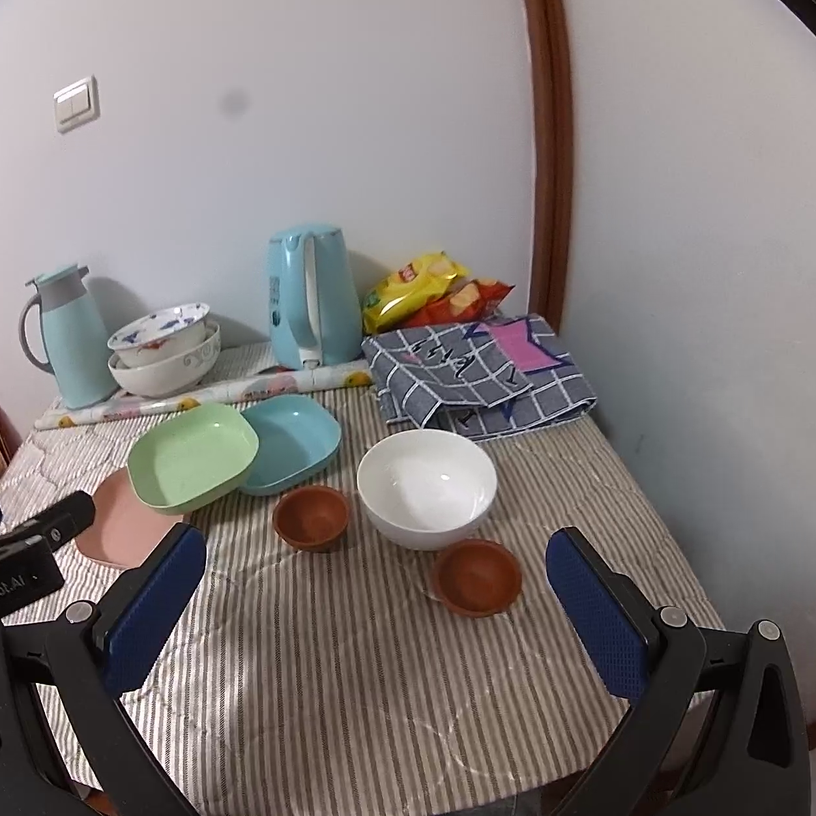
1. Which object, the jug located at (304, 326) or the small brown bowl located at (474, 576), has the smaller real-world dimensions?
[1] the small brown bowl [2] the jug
[1]
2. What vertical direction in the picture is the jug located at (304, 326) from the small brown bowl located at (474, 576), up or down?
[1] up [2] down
[1]
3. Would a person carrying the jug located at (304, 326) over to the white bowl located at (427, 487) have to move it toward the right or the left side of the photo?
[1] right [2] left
[1]
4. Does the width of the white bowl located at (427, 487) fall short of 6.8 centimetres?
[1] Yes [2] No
[2]
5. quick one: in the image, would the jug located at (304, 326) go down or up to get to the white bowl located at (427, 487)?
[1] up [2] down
[2]
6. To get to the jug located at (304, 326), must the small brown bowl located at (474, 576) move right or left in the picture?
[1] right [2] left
[2]
